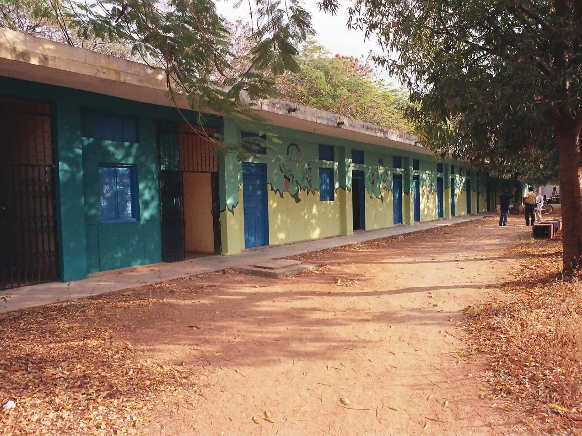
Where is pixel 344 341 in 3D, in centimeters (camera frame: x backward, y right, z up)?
(-450, 56, -128)

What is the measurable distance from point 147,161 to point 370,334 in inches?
238

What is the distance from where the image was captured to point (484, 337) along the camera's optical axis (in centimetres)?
442

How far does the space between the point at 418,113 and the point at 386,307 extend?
342 centimetres

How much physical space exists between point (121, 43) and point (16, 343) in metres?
5.57

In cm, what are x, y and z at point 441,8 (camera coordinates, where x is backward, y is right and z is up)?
(-696, 241, 337)

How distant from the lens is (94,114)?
7.92 m

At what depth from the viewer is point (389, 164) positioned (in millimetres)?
18254

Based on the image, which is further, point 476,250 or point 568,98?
point 476,250

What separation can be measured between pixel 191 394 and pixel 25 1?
8.15 metres

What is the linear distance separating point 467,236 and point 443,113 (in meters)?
8.75

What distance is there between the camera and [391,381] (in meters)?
3.56

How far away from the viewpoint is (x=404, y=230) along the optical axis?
16.8 metres

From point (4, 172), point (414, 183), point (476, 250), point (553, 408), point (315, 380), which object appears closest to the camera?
point (553, 408)

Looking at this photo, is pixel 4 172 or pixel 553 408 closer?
pixel 553 408

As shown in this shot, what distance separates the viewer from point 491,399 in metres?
3.18

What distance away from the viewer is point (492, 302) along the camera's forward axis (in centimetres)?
580

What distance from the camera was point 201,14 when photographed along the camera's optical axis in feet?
19.0

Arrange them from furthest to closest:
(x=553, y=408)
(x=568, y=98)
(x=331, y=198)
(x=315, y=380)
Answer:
(x=331, y=198), (x=568, y=98), (x=315, y=380), (x=553, y=408)

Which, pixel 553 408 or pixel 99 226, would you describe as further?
pixel 99 226

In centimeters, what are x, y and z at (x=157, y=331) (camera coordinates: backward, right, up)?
(-485, -150, -127)

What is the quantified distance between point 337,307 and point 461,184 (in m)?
22.6

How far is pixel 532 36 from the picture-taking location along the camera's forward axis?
6838mm
